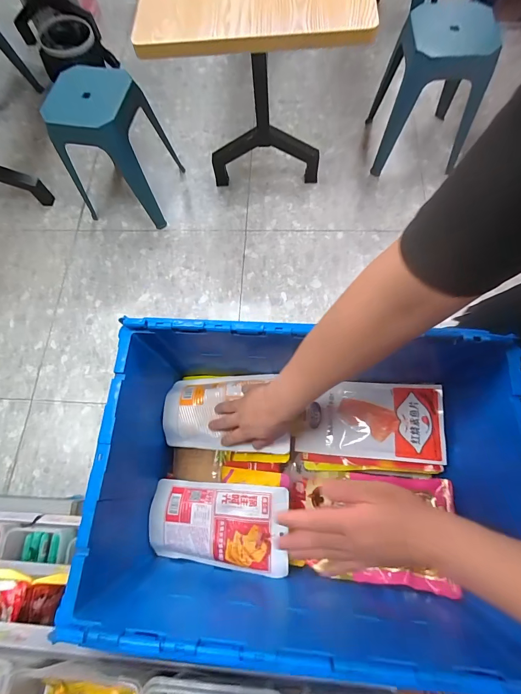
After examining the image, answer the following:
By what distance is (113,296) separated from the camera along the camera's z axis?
1.393 m

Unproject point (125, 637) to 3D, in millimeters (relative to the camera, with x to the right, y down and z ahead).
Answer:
(-157, 337, 386)

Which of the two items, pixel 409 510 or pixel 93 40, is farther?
pixel 93 40

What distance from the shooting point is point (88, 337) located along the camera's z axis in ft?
4.376

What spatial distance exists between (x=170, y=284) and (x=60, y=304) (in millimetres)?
455

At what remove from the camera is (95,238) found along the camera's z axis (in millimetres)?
1423

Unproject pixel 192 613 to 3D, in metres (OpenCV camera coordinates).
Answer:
(-0.090, 0.353, 0.441)

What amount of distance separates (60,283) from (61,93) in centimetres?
66.9

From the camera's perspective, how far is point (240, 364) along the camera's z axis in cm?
65.6

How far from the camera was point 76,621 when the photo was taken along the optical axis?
0.397 metres

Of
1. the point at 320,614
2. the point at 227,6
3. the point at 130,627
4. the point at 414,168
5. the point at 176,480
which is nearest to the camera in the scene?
the point at 130,627

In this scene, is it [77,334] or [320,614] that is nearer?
[320,614]

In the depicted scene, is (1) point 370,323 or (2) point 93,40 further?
(2) point 93,40

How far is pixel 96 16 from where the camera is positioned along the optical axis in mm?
1688

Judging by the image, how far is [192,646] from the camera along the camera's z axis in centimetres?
37.8

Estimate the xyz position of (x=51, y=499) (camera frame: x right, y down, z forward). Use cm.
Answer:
(-71.4, 51.9, 113.7)

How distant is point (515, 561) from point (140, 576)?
505 millimetres

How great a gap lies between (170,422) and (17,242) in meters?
1.265

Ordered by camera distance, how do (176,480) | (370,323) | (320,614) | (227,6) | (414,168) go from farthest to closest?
(414,168)
(227,6)
(176,480)
(320,614)
(370,323)

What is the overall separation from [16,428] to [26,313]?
0.460 metres

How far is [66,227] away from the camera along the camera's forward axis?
1473 millimetres

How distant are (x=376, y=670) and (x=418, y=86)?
1.577 m

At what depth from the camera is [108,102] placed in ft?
3.731
